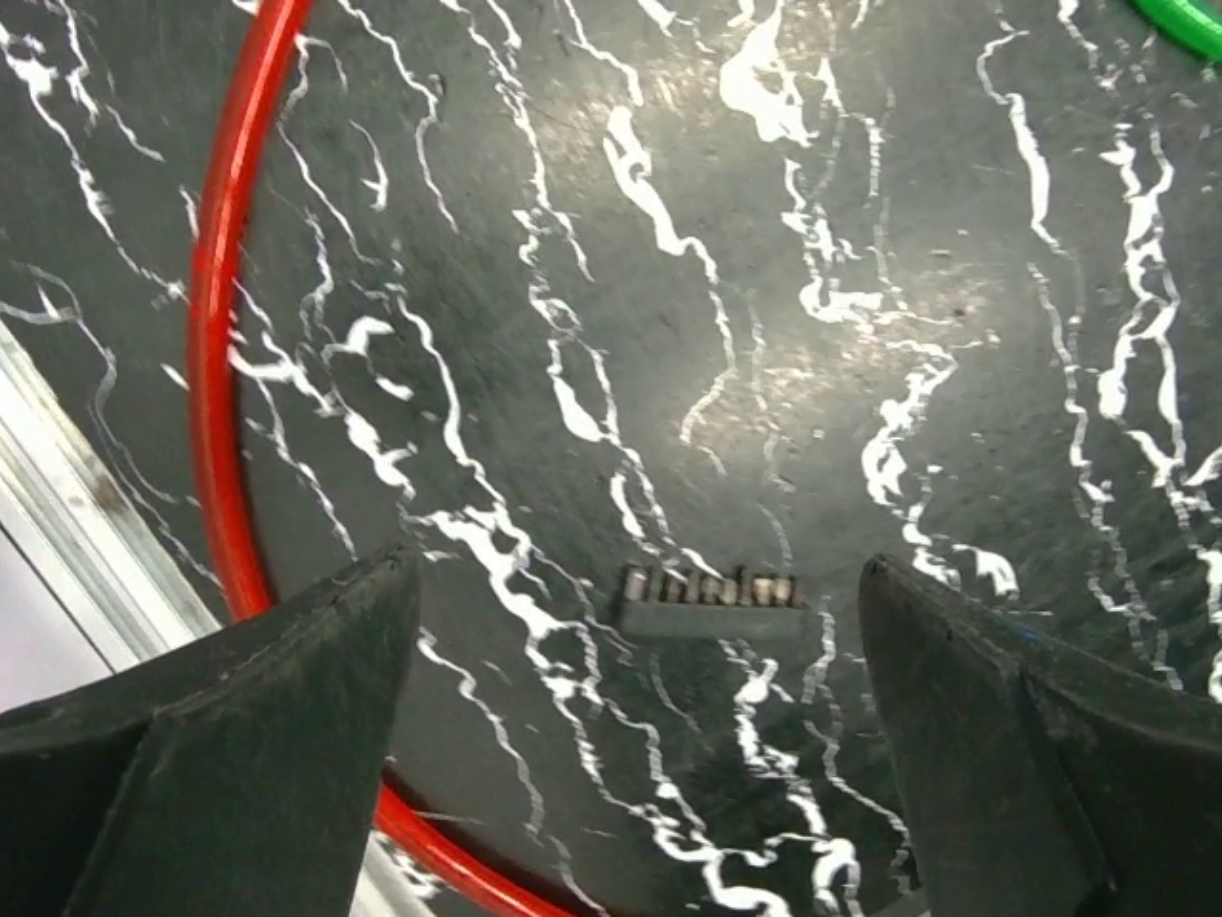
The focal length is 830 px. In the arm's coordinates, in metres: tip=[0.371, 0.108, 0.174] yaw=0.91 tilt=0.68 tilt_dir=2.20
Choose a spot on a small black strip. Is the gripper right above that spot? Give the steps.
Small black strip: pixel (711, 598)
Going straight down, the gripper lands at: (547, 417)
Offset right in the picture ≈ 0.063 m
Offset up in the picture ≈ -0.075 m
Picture right, in the arm's axes = (cos(yaw), sin(yaw)) = (cos(0.91), sin(0.91)) = (0.614, 0.790)
Picture up, in the arm's axes = (-sin(yaw), cos(yaw)) = (-0.790, 0.614)
Move = offset right × picture right + offset up × picture up = 0.063 × (0.614, 0.790) + (-0.075) × (-0.790, 0.614) = (0.098, 0.004) m
New position = tip + move = (0.371, 0.108) + (0.098, 0.004) = (0.469, 0.112) m
Length of the move = √(0.098² + 0.004²) = 0.098 m
Lined up (within 0.02 m)? 0.098 ≥ 0.02, so no
